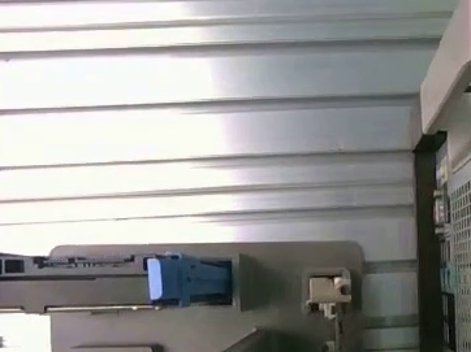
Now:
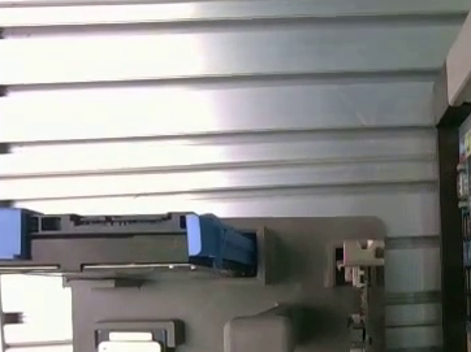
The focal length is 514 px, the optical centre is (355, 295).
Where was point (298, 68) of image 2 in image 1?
[276, 93]
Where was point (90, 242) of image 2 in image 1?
[54, 284]
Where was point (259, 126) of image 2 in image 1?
[242, 151]
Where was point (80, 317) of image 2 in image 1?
[58, 343]
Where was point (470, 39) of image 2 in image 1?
[439, 74]
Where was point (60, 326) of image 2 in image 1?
[40, 350]
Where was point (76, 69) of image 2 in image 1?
[55, 94]
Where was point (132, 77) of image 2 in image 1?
[111, 102]
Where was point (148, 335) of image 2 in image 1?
out of view
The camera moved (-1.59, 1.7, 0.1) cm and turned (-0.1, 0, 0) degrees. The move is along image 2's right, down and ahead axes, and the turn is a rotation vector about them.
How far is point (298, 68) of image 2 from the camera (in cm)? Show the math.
Same point in image 1: (276, 93)
Lens distortion: small
Without the rotation = (276, 93) rotated by (0.1, 0, 0) degrees = (276, 92)
Shift in y = 92 − 68 = 24 px
Pixels from centre = 92 − 295 = -203 px
Depth = (focal length × move down − pixels from centre × move ahead) ÷ shift = (514 × 1.7 − (-203) × 0.1) ÷ 24 = (873.8 − (-20.3)) ÷ 24 = 894.1 ÷ 24 = 37.3 cm
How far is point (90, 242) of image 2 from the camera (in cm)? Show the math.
Same point in image 1: (54, 284)
Lens distortion: small
Without the rotation = (54, 284) rotated by (0.1, 0, 0) degrees = (54, 283)
Shift in y = 283 − 242 = 41 px
Pixels from centre = 283 − 295 = -12 px
Depth = (focal length × move down − pixels from centre × move ahead) ÷ shift = (514 × 1.7 − (-12) × 0.1) ÷ 41 = (873.8 − (-1.2)) ÷ 41 = 875 ÷ 41 = 21.3 cm
